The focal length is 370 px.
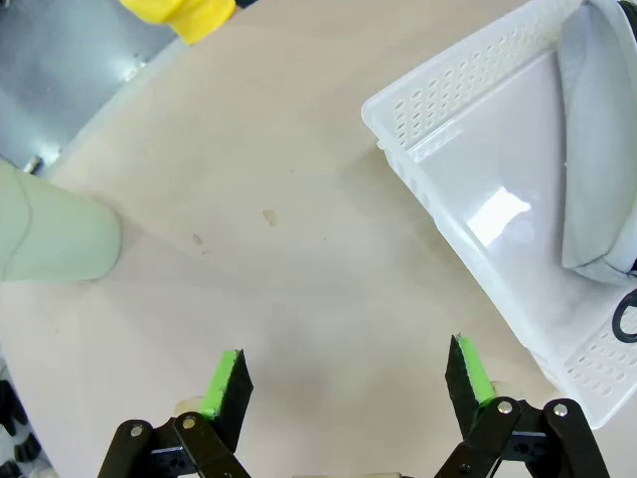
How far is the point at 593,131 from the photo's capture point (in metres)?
0.188

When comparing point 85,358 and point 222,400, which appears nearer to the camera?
point 222,400

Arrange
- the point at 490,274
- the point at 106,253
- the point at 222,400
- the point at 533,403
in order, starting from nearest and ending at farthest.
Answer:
the point at 222,400 < the point at 490,274 < the point at 533,403 < the point at 106,253

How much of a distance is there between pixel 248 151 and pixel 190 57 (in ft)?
0.412

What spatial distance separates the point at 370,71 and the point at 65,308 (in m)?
0.345

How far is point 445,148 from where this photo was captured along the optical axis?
24.2 cm

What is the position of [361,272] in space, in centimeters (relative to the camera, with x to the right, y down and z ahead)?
(2.9, 2.2, 24.2)

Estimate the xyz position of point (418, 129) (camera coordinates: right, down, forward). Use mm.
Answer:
(66, -73, 229)

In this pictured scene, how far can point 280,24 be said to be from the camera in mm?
287

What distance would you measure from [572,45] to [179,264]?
0.338 m

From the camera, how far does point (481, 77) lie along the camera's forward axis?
0.717ft

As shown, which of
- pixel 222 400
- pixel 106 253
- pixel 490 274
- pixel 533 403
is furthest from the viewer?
pixel 106 253

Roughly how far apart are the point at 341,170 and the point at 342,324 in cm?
10.7

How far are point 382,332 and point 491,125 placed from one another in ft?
0.552

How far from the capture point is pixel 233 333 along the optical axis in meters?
0.252

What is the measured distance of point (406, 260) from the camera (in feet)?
0.782

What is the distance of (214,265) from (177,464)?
185 millimetres

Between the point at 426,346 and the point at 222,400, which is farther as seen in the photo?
the point at 426,346

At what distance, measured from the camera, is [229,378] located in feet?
0.382

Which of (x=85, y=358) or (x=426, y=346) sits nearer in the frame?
(x=426, y=346)

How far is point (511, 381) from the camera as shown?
0.212m

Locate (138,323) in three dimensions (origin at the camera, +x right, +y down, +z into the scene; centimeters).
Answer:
(-14.7, 6.9, 26.8)

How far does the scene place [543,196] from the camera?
0.224 metres
